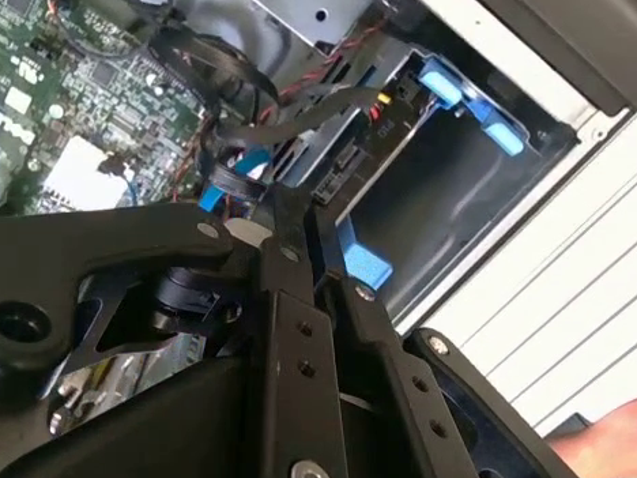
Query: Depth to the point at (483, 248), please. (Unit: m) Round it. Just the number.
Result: 0.22
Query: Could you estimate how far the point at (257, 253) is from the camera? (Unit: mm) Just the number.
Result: 118
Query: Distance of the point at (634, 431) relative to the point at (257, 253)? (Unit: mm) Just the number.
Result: 643
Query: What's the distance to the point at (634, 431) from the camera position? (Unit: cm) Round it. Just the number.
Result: 61
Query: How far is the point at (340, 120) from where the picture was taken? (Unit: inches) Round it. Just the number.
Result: 9
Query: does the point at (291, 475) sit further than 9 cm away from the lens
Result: No.
